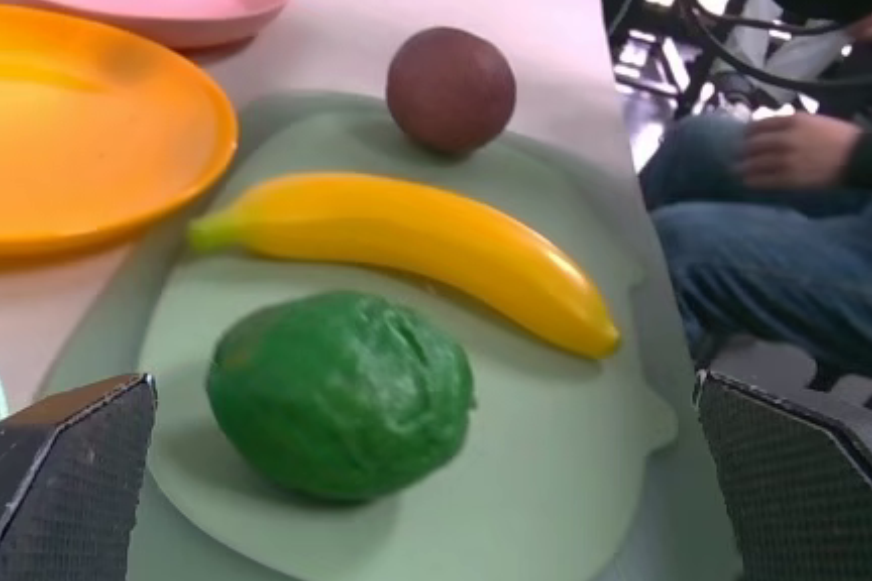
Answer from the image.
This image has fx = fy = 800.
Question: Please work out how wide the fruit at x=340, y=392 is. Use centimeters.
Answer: My estimate is 6.5 centimeters.

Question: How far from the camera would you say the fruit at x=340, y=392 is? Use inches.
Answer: I'd say 7.3 inches.

